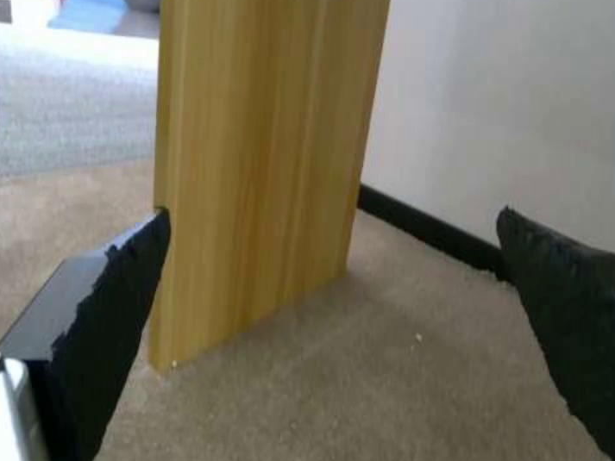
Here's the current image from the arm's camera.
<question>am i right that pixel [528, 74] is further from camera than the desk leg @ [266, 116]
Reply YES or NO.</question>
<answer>YES.</answer>
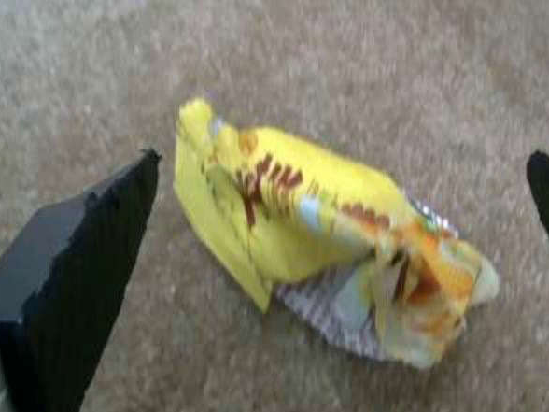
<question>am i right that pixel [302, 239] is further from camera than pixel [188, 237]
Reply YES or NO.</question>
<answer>NO.</answer>
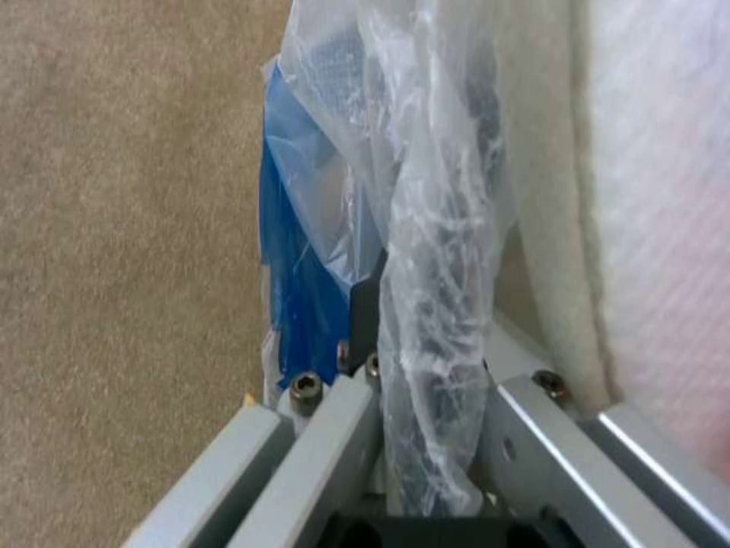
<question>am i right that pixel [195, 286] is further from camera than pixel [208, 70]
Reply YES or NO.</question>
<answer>NO.</answer>
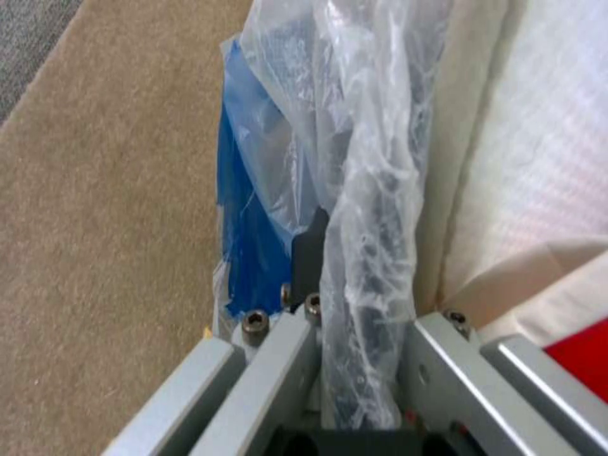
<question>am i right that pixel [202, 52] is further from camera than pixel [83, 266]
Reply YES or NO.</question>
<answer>YES.</answer>
